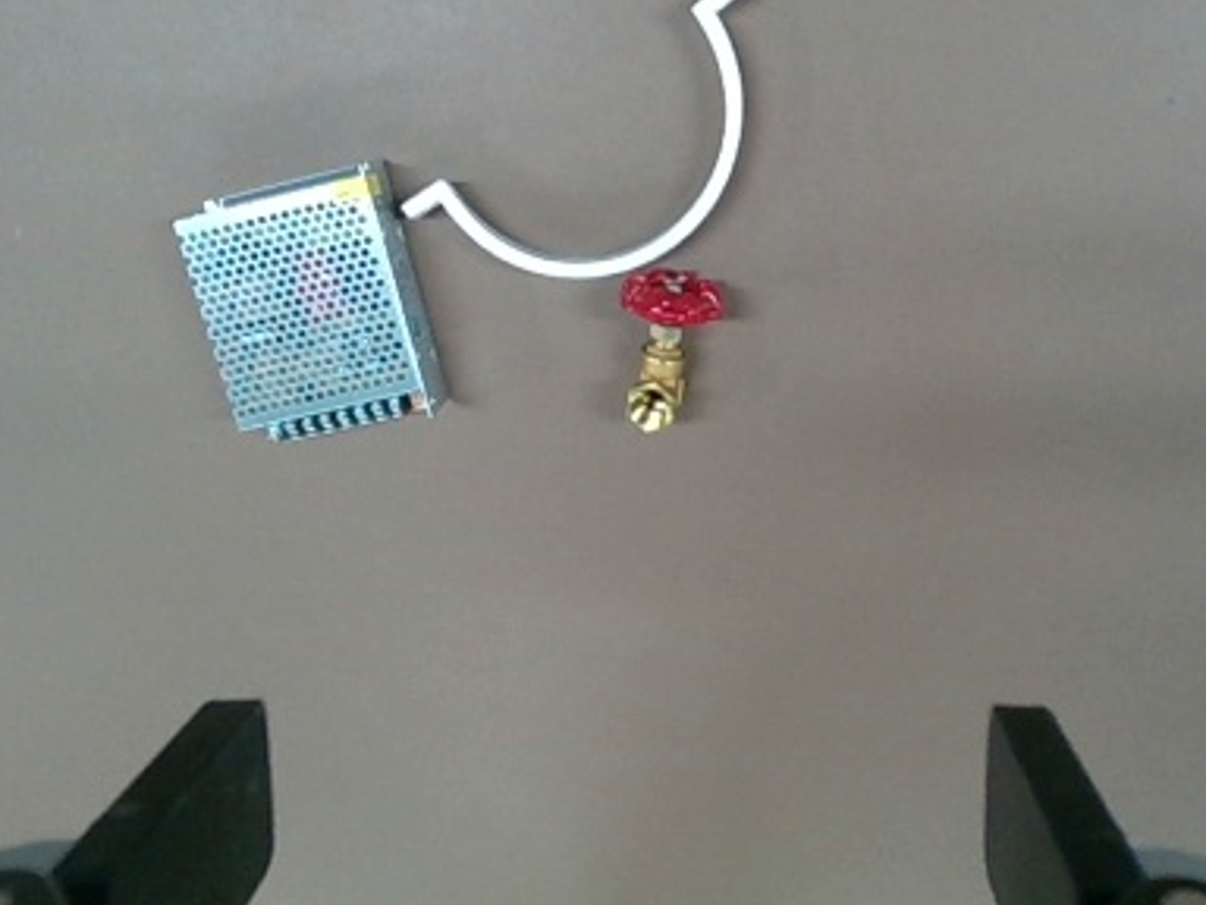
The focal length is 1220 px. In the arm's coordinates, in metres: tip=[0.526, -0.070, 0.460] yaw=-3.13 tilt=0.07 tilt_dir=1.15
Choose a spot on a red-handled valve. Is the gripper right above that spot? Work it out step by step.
Red-handled valve: at (676, 300)
Where the gripper would land: (708, 308)
Gap right in the image ~ -0.015 m
Gap up in the image ~ 0.004 m
Image right, in the arm's axes = (cos(yaw), sin(yaw)) = (cos(-3.13), sin(-3.13)) = (-1.000, -0.012)
Image up, in the arm's axes = (-sin(yaw), cos(yaw)) = (0.012, -1.000)
Move = gap right * image right + gap up * image up = -0.015 * (-1.000, -0.012) + 0.004 * (0.012, -1.000) = (0.015, -0.004) m
New position = tip + move = (0.526, -0.070) + (0.015, -0.004) = (0.541, -0.074) m
Length of the move = sqrt(0.015**2 + (-0.004)**2) = 0.016 m
Lined up (within 0.02 m)? 0.016 < 0.02, so yes
